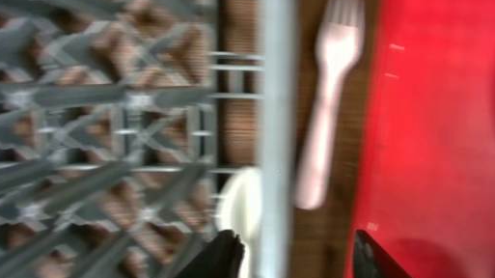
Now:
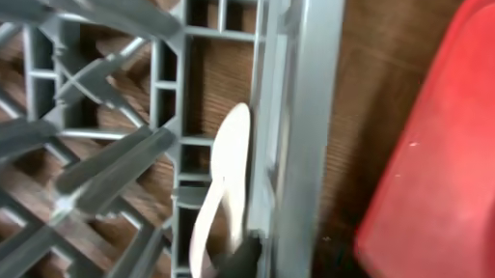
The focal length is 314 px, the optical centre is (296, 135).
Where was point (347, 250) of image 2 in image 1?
on the gripper
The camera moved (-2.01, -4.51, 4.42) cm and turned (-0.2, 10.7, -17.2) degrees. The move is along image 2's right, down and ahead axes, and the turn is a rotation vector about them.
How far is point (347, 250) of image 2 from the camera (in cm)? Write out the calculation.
Same point in image 1: it moves with the camera, so can't triangulate
Depth ~ 7.7 cm
